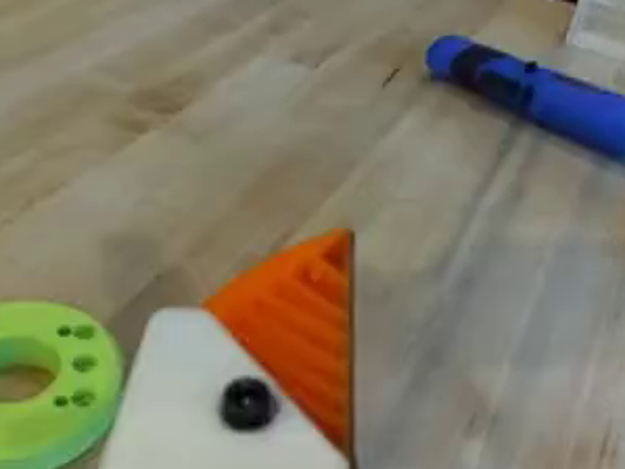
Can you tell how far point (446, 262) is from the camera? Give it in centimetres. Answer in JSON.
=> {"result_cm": 45.2}
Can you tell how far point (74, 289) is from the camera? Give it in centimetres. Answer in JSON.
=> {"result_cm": 39.3}
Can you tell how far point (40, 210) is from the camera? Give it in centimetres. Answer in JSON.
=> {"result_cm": 44.0}
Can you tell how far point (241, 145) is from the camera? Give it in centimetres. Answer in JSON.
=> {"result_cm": 52.5}
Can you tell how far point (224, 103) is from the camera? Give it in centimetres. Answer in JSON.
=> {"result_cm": 56.7}
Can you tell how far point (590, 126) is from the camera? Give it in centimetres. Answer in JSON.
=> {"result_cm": 57.1}
